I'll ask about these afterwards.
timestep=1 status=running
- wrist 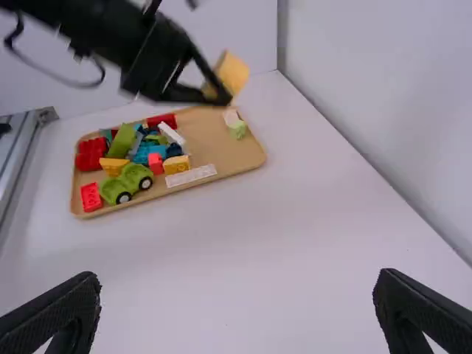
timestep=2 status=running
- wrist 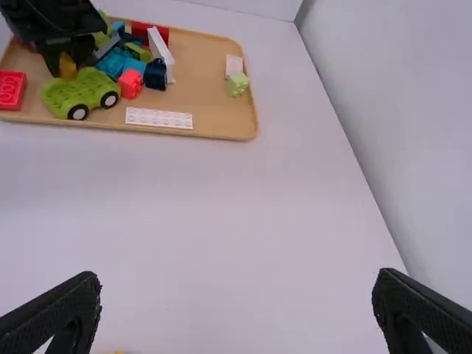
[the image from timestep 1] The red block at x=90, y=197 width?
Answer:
approx. 35 mm
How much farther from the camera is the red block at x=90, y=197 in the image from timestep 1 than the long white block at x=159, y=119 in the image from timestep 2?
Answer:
102 mm
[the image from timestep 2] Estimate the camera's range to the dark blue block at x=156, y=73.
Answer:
approx. 445 mm
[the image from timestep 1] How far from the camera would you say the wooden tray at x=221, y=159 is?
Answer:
approx. 589 mm
